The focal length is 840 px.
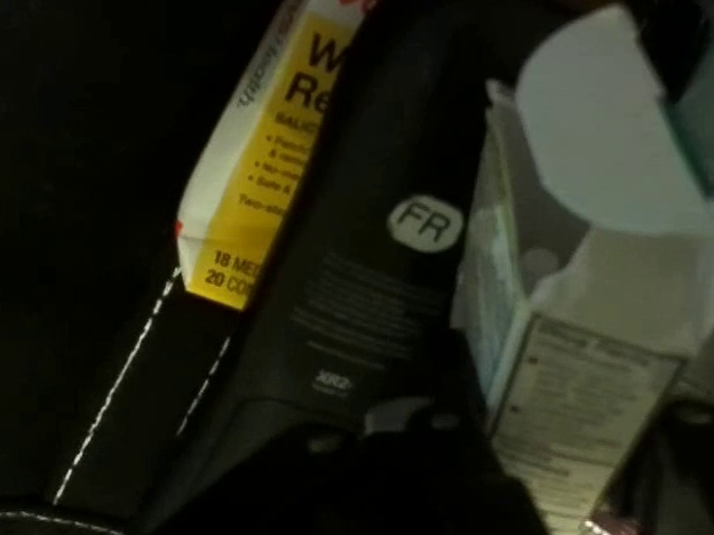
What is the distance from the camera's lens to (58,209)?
0.626 ft

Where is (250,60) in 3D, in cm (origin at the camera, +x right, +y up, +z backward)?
(-2.4, 4.6, -18.9)

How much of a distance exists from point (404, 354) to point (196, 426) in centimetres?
6.3

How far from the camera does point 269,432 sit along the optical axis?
0.196 metres

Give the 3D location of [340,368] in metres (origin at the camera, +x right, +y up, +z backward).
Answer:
(-0.004, -0.023, -0.188)

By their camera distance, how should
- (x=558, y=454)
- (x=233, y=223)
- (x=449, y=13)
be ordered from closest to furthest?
1. (x=558, y=454)
2. (x=449, y=13)
3. (x=233, y=223)

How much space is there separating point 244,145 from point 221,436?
0.227 feet

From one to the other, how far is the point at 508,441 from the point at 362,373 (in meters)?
0.066

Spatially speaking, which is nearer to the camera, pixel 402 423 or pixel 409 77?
pixel 402 423

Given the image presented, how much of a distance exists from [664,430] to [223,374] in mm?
114

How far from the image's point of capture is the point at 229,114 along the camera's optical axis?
19.2cm

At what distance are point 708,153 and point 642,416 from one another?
5.9 centimetres

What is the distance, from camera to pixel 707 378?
154mm

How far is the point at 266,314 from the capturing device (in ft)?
0.617

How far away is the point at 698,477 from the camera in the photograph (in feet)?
0.355

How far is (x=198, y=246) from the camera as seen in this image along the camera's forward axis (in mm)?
202

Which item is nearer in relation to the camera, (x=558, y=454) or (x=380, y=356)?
(x=558, y=454)

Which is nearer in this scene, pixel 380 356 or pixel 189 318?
pixel 380 356

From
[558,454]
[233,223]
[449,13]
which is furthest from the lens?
[233,223]

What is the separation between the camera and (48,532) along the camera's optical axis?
0.780 feet

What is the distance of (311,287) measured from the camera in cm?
17.9

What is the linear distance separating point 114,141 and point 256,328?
52 millimetres

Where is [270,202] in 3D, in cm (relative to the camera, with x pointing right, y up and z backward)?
(-2.0, 1.5, -20.0)
